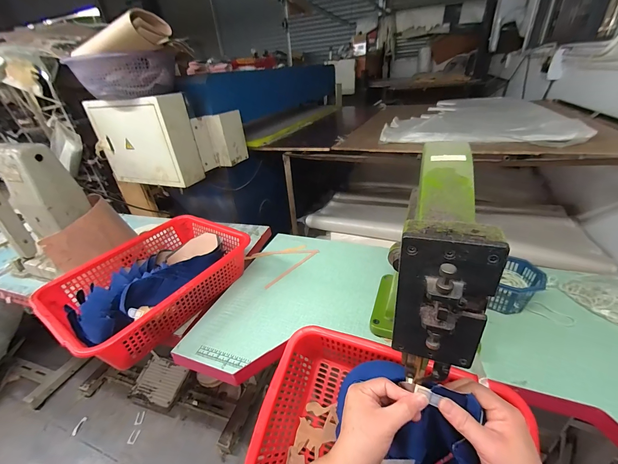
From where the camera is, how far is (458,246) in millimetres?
215

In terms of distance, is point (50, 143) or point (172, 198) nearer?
point (172, 198)

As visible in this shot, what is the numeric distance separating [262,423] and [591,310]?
69.7 centimetres

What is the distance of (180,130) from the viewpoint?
1164 millimetres

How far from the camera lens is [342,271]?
75.3 centimetres

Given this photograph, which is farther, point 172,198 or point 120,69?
point 172,198

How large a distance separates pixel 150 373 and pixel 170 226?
80.9 centimetres

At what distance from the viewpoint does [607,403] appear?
0.423 m

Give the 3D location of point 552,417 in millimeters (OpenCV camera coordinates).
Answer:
(715, 544, 802)

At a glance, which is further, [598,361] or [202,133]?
[202,133]

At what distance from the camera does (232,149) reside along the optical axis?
4.445 feet

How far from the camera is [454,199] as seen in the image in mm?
305

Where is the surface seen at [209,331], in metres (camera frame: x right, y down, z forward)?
(-0.221, 0.221, 0.603)

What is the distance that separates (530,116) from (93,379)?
2.723m

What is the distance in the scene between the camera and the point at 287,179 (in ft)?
4.819

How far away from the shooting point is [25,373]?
4.306ft

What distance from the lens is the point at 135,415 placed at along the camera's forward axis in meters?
1.135

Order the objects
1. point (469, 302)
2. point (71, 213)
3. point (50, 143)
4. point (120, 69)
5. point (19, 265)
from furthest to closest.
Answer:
point (50, 143), point (120, 69), point (19, 265), point (71, 213), point (469, 302)

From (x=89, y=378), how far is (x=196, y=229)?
3.375ft

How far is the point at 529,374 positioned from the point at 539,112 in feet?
5.932

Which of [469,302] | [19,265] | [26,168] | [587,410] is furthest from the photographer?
[19,265]

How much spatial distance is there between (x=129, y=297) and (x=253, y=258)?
0.353 m

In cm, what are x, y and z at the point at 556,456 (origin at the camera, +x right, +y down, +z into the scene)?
(71.4, 64.8, 78.8)
